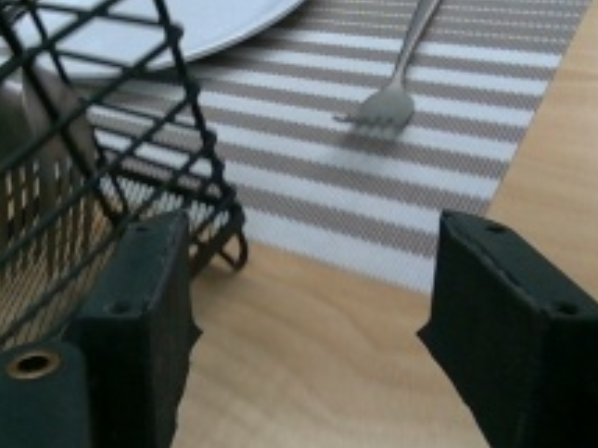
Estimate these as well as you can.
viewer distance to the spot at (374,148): 255 mm
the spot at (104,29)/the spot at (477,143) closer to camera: the spot at (477,143)
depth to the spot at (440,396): 172 mm
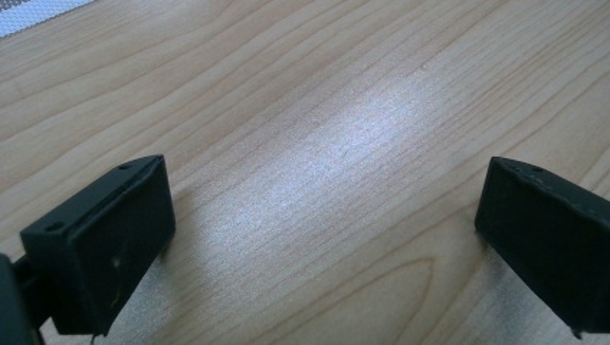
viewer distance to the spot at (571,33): 127 mm
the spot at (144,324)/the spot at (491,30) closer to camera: the spot at (144,324)
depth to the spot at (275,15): 129 mm
